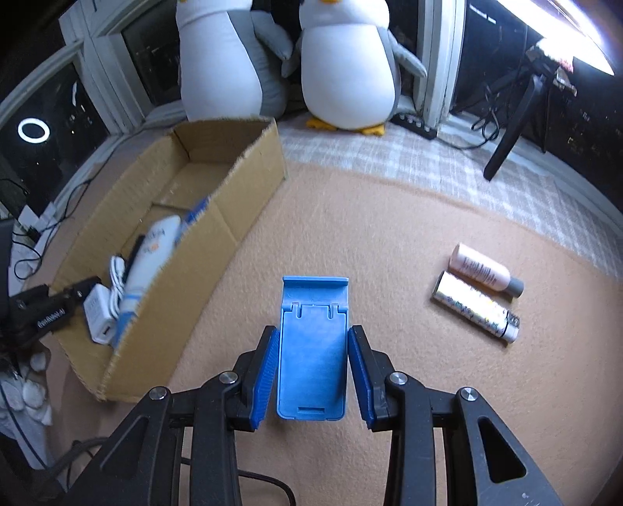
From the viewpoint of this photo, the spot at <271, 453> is 12.5 centimetres away.
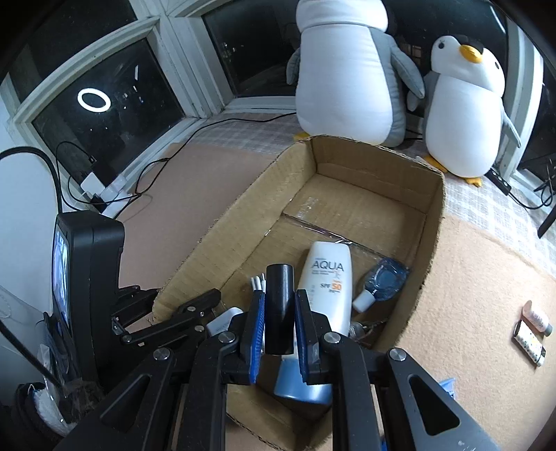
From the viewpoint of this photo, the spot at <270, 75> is 40.0 centimetres away.
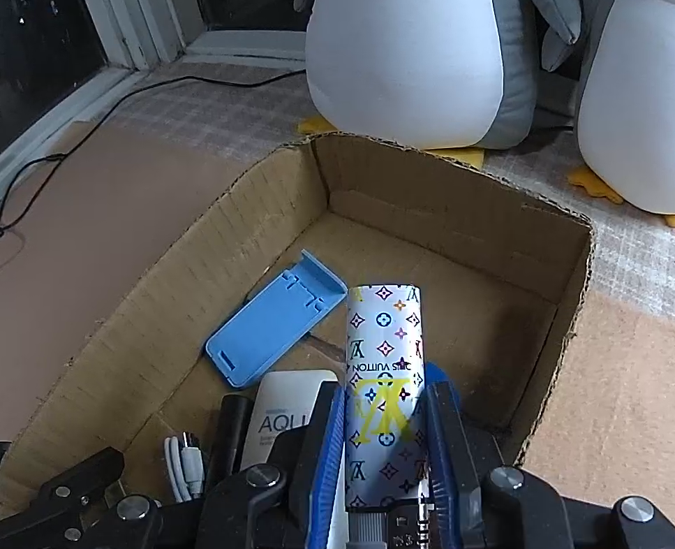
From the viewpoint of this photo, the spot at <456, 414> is 9.5 centimetres away.
